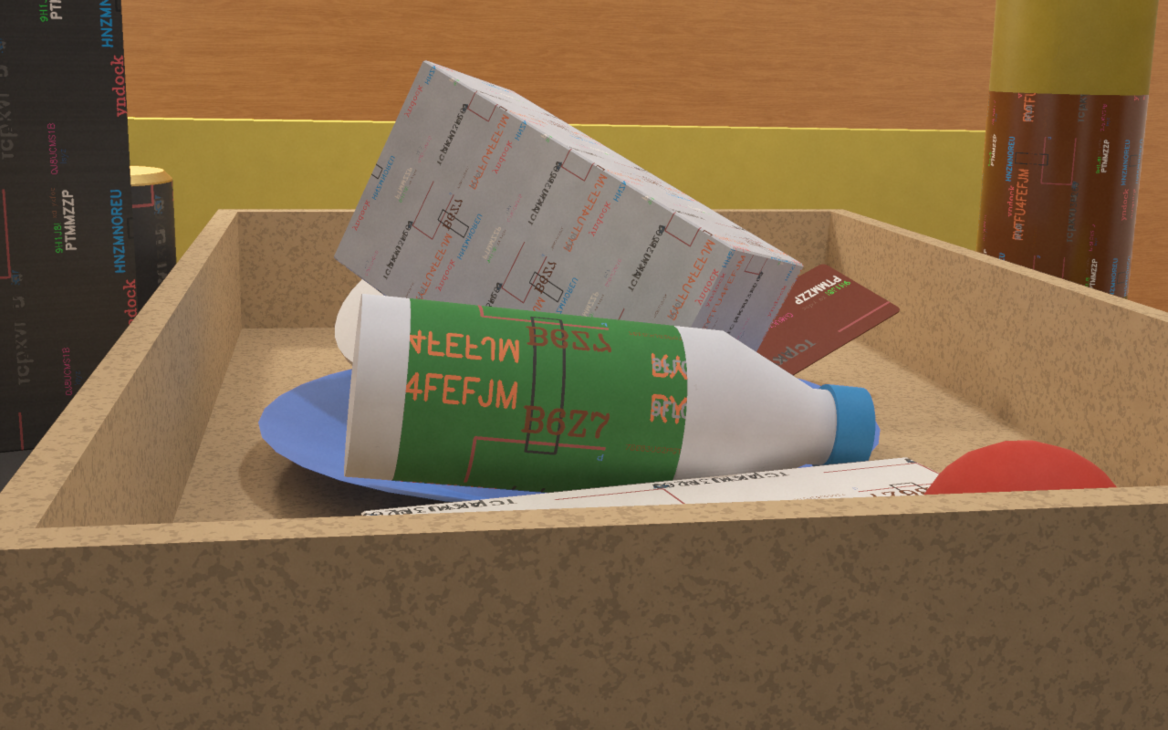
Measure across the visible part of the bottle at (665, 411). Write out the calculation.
Actual span: about 17.4 cm
Endpoints: (350, 385), (875, 429)
Span in pixels = sqrt((875 - 350)^2 + (429 - 385)^2) = 527 px
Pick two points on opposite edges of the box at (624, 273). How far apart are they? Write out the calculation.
Actual span: about 17.9 cm
Endpoints: (378, 161), (763, 337)
Span in pixels = sqrt((763 - 378)^2 + (337 - 161)^2) = 423 px
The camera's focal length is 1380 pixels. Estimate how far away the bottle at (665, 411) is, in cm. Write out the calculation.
Distance from the camera = focal length * actual span / span in pixels = 1380 * 17.4 / 527 = 45.6 cm
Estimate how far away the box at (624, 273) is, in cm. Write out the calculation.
Distance from the camera = focal length * actual span / span in pixels = 1380 * 17.9 / 423 = 58.4 cm
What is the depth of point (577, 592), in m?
0.293
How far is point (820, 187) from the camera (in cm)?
103.4
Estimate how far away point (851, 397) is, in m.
0.466
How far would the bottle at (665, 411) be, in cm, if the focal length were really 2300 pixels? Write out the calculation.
Distance from the camera = focal length * actual span / span in pixels = 2300 * 17.4 / 527 = 75.9 cm
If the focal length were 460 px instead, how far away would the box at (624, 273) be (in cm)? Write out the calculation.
Distance from the camera = focal length * actual span / span in pixels = 460 * 17.9 / 423 = 19.5 cm
